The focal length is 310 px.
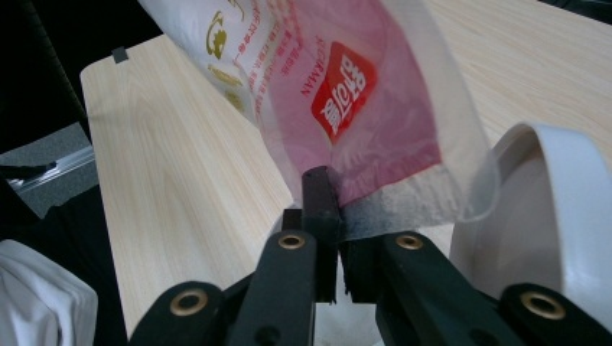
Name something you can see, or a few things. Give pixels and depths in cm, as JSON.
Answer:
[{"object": "bag", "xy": [347, 94], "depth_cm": 9.2}]

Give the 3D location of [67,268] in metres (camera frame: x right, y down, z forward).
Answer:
(-0.261, 0.105, 0.341)

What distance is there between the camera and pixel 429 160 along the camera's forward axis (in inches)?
2.72

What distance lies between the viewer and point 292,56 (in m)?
0.123

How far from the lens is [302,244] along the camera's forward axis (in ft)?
0.239

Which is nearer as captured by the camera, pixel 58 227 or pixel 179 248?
pixel 179 248

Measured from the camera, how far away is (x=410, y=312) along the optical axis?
61mm

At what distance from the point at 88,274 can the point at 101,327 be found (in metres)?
0.072

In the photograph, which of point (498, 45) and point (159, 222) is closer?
point (159, 222)

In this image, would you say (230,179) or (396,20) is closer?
(396,20)

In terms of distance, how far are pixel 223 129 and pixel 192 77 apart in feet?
0.409

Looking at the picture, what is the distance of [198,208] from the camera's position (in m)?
0.297

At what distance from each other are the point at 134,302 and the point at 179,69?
1.047ft

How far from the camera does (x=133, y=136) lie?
37.3 centimetres

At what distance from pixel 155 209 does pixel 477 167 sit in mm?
302

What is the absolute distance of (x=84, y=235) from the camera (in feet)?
1.234

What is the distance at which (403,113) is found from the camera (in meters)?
0.074

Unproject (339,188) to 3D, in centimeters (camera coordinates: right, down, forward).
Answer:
(1.1, 0.4, 9.4)
